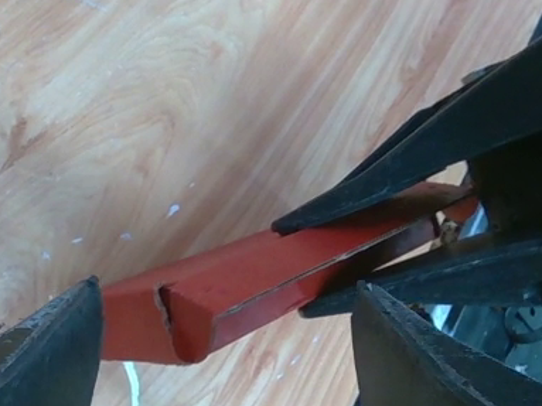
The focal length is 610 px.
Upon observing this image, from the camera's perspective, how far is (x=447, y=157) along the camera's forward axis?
17.9cm

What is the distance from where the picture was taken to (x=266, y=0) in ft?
1.08

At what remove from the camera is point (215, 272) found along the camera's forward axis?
178mm

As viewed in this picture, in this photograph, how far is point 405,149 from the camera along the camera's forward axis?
0.18 meters

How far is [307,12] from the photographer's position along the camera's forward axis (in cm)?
34.6

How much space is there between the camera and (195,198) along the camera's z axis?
278 mm

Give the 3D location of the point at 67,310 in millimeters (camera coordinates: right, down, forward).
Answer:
(-39, 21, 115)

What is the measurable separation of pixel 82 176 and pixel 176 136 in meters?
0.05

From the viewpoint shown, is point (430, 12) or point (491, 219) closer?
point (491, 219)

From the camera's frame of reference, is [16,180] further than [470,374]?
Yes

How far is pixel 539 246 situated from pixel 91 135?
0.572 feet

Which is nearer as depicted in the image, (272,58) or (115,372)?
(115,372)

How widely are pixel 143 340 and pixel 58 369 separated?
0.08m

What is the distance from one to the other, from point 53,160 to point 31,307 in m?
0.06

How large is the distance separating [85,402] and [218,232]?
16.0 centimetres

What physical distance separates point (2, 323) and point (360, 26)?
262 millimetres

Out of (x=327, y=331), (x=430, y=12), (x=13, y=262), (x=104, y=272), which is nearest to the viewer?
(x=13, y=262)

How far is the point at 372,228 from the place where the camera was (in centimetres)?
21.1

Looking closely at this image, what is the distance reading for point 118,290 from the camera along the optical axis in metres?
0.19

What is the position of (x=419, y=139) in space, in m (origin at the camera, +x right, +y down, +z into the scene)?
(0.043, -0.018, 0.181)

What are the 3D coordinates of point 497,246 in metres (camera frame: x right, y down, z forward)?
(0.066, 0.013, 0.182)

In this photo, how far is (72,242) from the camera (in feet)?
0.78

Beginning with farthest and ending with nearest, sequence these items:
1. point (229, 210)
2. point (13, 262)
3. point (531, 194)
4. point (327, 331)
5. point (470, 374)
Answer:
point (327, 331), point (229, 210), point (13, 262), point (531, 194), point (470, 374)
